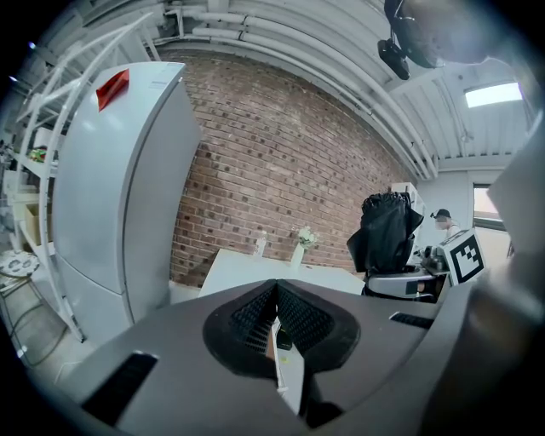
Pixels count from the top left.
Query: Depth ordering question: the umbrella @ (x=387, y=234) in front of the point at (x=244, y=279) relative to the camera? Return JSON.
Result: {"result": true}
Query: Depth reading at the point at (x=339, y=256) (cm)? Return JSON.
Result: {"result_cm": 122.3}
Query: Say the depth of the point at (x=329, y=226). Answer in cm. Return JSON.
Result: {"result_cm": 114.1}
